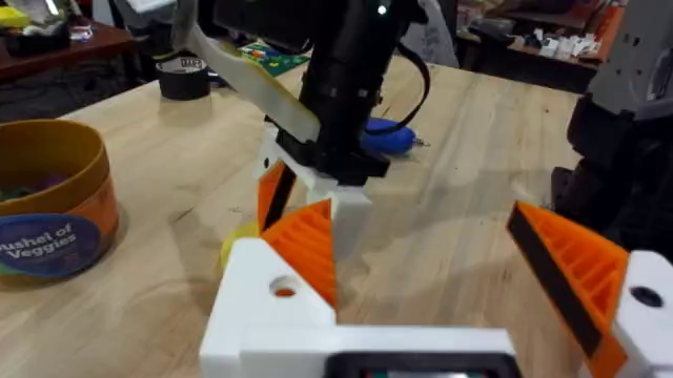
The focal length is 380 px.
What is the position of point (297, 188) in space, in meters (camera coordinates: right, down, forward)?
(-0.046, -0.006, 0.480)

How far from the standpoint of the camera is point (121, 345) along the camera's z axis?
29.6 cm

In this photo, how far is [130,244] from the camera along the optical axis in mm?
383

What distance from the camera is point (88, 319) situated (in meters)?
0.312

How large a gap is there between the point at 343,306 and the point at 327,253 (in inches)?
7.75

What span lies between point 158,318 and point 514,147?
0.559m

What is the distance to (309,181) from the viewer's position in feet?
0.867

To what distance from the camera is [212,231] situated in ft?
1.337

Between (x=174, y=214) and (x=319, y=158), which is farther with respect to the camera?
(x=174, y=214)

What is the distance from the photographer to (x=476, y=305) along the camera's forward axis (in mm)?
356

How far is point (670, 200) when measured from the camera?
0.347 m

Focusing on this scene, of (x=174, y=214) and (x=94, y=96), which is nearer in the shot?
(x=174, y=214)

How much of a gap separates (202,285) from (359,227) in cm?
17.4

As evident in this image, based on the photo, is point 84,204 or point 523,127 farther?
point 523,127

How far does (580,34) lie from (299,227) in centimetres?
225.9

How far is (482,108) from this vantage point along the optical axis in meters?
0.737

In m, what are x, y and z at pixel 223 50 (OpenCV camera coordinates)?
(-0.064, -0.082, 0.221)
